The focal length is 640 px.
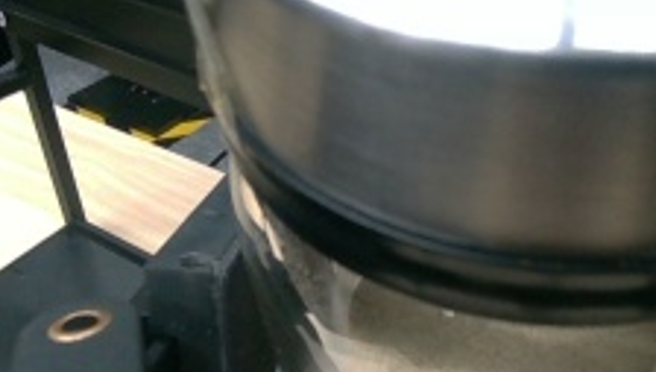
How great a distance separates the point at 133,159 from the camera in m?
0.52

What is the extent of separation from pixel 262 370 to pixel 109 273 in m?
0.34

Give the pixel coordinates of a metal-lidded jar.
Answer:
[569, 144]

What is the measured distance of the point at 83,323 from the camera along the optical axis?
7.4 cm

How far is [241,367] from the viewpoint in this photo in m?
0.08

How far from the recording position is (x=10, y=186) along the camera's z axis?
1.622 ft

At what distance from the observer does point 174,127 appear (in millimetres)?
1617

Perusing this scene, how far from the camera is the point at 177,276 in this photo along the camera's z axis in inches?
2.94

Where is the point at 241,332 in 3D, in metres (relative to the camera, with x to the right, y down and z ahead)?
(-0.010, 0.018, 0.080)

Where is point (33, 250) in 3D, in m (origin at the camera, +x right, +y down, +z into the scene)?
(-0.178, 0.039, 0.426)

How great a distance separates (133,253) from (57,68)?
1624mm

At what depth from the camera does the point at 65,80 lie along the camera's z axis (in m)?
1.82

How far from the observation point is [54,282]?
1.328 ft

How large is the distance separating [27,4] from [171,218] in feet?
0.64

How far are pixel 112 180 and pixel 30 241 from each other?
71mm

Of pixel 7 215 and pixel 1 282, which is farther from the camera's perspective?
pixel 7 215
